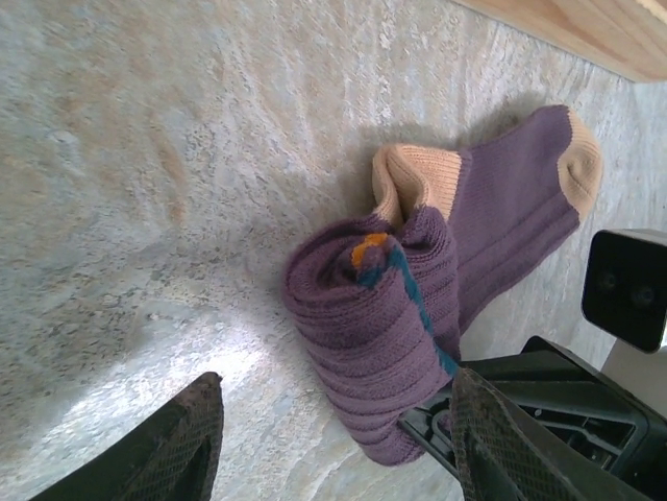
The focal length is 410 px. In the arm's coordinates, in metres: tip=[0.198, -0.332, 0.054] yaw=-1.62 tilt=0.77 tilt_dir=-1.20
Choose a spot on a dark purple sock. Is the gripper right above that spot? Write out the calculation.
Dark purple sock: pixel (375, 344)
Where the gripper would land: (240, 336)
Gap right in the image ≈ 0.021 m
Gap up in the image ≈ 0.004 m
Image right, in the arm's axes = (cos(yaw), sin(yaw)) = (cos(-1.62), sin(-1.62)) = (-0.049, -0.999)
Image up, in the arm's axes = (-sin(yaw), cos(yaw)) = (0.999, -0.049)
Move = gap right × image right + gap up × image up = 0.021 × (-0.049, -0.999) + 0.004 × (0.999, -0.049) = (0.003, -0.021) m
New position = tip + move = (0.198, -0.332) + (0.003, -0.021) = (0.201, -0.353) m
Distance to move = √(0.003² + (-0.021)²) = 0.021 m
Lined up (within 0.02 m)? 0.021 ≥ 0.02, so no
